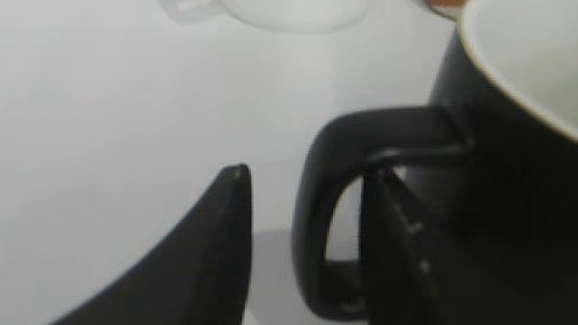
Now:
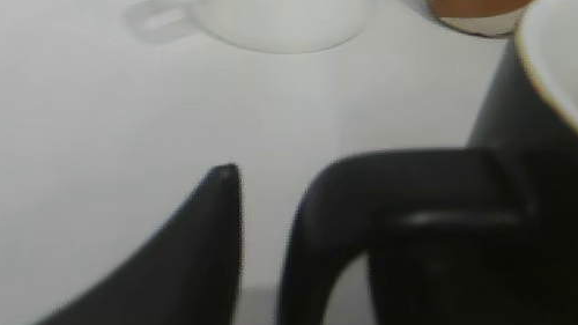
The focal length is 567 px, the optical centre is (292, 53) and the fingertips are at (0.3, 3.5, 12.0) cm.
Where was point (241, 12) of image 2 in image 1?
out of view
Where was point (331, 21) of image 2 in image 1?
[337, 7]
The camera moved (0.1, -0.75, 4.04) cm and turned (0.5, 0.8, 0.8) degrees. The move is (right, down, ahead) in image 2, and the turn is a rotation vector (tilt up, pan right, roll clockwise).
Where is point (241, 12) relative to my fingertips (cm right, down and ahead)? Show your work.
Same point in image 1: out of view, so can't triangulate
Depth by eye ≈ 23.8 cm
Right of the camera = (x - centre x) × depth / focal length = (241 - 292) × 23.8 / 567 = -2.1 cm
Down from the camera = (y - centre y) × depth / focal length = (12 - 53) × 23.8 / 567 = -1.7 cm
From the fingertips = (right, down, depth) - fingertips = (-2.1, -1.7, 23.8) - (0.3, 3.5, 12.0) = (-2.4, -5.2, 11.8) cm
Between the fingers? no
